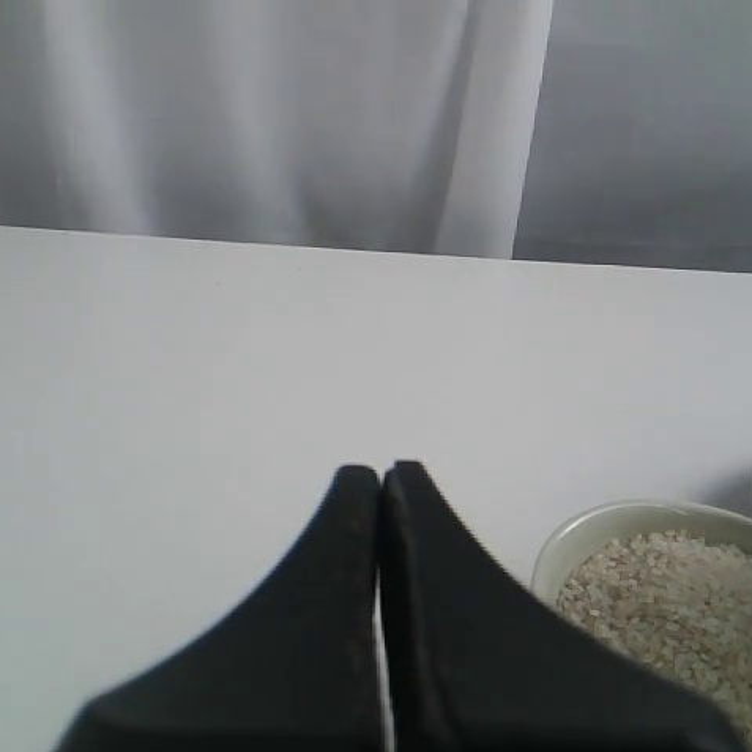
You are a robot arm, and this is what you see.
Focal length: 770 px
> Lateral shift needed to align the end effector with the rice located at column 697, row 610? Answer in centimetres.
12.5 cm right.
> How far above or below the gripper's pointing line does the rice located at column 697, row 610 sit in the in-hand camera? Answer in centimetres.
13.4 cm down.
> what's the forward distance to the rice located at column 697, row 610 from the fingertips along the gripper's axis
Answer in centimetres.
Roughly 14.9 cm.
